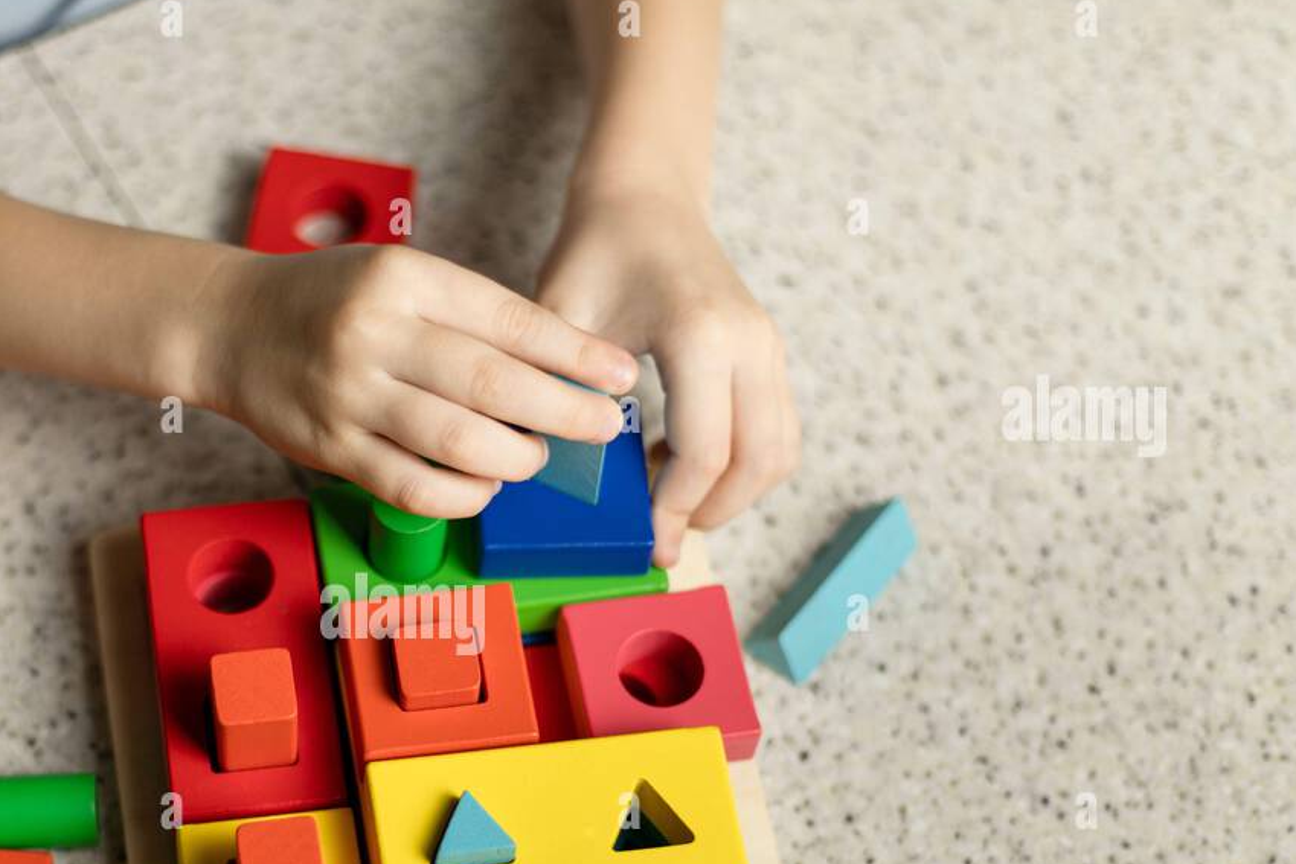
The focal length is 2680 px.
How far away from the viewer does the red block with round hole at (x=229, y=614) sit?
[A] 77.7 centimeters [B] 44.3 centimeters
A

How far away from the viewer does the pink block with round hole at (x=659, y=668) sit?
[A] 49.4 centimeters [B] 79.5 centimeters
B

How far away from the viewer does the orange square frame block at (x=442, y=628) sit?
[A] 75.0 centimeters [B] 142.5 centimeters
A

Judging by the image, how wide do you think the orange square frame block at (x=442, y=628) is?
[A] 2.4 centimeters [B] 11.3 centimeters [C] 1.1 centimeters [D] 5.2 centimeters
D

Distance between the red block with round hole at (x=229, y=614) and the pink block with round hole at (x=659, y=668) please
[A] 12.9 centimeters [B] 8.5 centimeters [C] 19.5 centimeters
A

